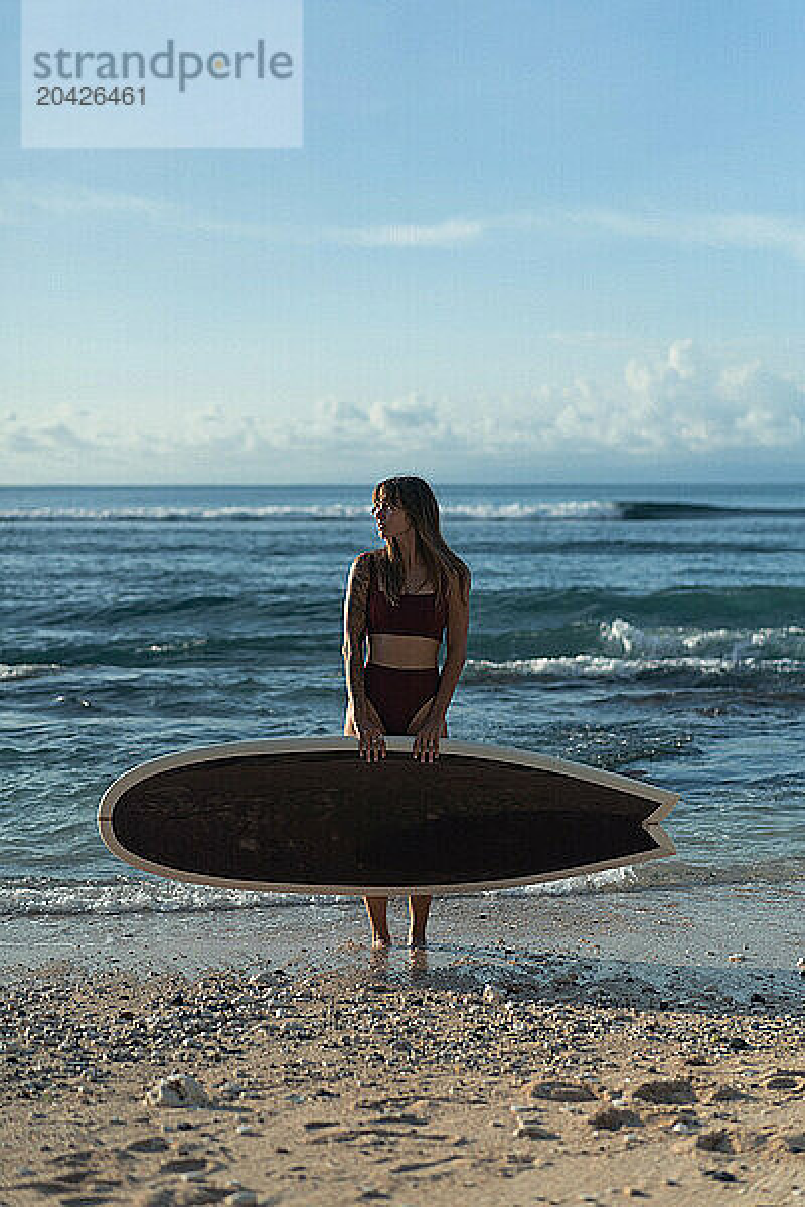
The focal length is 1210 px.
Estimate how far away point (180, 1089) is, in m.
2.97
